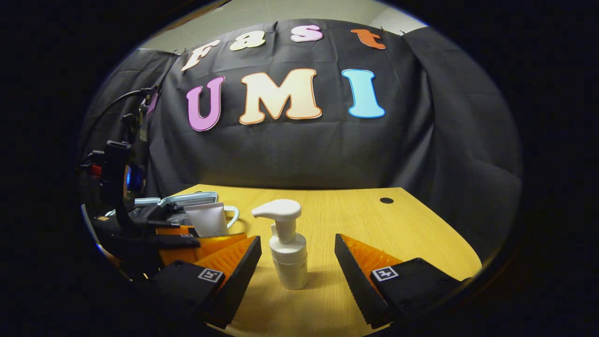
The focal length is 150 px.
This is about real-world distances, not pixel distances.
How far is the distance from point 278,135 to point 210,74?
617mm

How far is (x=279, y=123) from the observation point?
0.62m

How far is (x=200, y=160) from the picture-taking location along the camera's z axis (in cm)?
68.3

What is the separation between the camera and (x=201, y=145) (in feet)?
2.14

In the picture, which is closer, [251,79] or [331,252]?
[331,252]

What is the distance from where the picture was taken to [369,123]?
0.58 m

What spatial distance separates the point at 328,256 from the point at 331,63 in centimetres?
88.3

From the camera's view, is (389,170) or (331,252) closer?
(331,252)

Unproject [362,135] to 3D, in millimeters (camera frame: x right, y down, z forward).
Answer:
(270, -182, 595)

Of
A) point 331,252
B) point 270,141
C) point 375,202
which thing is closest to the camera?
point 331,252

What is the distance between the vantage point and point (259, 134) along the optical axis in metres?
0.64

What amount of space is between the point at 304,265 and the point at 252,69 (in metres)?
0.89

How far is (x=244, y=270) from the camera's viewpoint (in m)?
0.09

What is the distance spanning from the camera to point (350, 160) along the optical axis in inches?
24.76

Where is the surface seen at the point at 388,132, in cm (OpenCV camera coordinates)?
(40.1, -20.8, 57.8)

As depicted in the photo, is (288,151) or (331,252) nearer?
(331,252)

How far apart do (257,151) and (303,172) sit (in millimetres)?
240

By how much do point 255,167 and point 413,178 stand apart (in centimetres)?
79.2

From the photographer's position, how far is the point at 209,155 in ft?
2.21

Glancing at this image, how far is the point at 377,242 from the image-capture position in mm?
301

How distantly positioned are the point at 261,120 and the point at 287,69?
1.086ft

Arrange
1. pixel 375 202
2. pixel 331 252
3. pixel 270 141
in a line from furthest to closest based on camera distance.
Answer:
pixel 270 141 → pixel 375 202 → pixel 331 252

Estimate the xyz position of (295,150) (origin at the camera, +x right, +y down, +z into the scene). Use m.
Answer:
(-0.021, -0.108, 0.642)
